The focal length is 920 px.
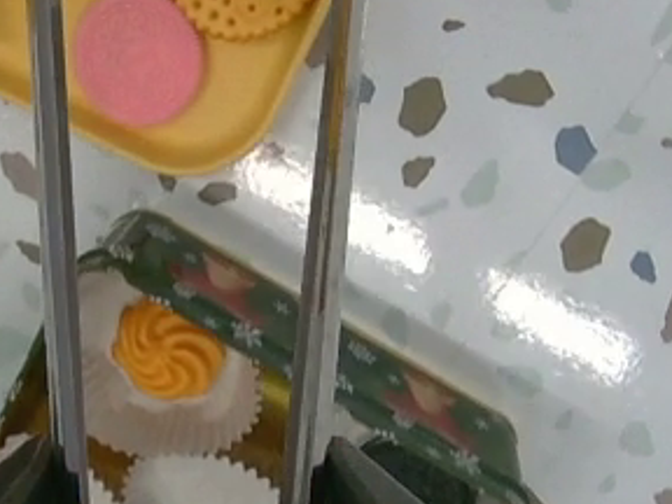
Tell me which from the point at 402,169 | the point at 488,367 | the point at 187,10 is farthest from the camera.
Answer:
the point at 488,367

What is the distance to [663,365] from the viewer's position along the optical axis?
332 mm

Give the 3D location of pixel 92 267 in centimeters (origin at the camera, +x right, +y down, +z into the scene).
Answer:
(-7.6, 0.5, 27.9)

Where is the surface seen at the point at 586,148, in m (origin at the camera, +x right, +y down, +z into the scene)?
(0.078, -0.032, 0.309)

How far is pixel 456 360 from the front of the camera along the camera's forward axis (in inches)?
13.29

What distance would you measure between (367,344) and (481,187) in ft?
0.218

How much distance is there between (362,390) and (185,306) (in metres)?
0.064

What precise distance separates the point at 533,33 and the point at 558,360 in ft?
0.367

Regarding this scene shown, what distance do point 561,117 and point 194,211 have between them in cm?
12.4

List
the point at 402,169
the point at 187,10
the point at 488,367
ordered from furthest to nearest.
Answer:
the point at 488,367 → the point at 402,169 → the point at 187,10

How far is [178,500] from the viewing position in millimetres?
340

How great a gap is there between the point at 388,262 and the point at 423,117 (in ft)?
0.167

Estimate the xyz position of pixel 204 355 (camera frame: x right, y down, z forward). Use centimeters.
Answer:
(-4.8, 3.7, 32.7)

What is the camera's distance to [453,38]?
300 mm

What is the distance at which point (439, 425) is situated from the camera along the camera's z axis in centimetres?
30.9

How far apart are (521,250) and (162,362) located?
5.11 inches

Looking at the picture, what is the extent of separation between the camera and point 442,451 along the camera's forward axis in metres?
0.298

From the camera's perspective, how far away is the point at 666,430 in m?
0.340

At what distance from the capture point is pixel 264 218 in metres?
0.324

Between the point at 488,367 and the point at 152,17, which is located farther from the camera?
the point at 488,367

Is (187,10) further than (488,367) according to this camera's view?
No

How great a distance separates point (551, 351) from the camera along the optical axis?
0.333 meters

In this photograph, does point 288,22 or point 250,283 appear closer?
point 288,22
